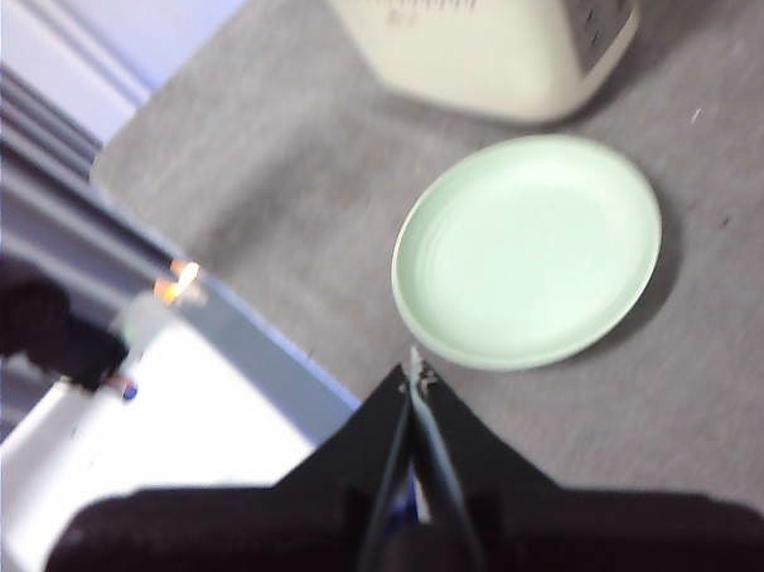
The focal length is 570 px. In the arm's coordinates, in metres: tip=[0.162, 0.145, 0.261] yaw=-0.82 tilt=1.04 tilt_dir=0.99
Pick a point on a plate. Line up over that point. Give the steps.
Plate: at (530, 251)
Spot straight below the gripper: (571, 554)
Offset right in the picture ≈ 0.002 m
Offset up in the picture ≈ 0.206 m
Picture right, in the arm's axes = (cos(yaw), sin(yaw)) = (cos(-0.82), sin(-0.82)) = (0.682, -0.731)
Picture up, in the arm's axes = (-sin(yaw), cos(yaw)) = (0.731, 0.682)
Move = offset right × picture right + offset up × picture up = 0.002 × (0.682, -0.731) + 0.206 × (0.731, 0.682) = (0.152, 0.139) m
Target = tip + move = (0.162, 0.145) + (0.152, 0.139) = (0.314, 0.284) m
Distance to move = √(0.152² + 0.139²) = 0.206 m
Lined up before moving (within 0.02 m)? 0.206 ≥ 0.02, so no
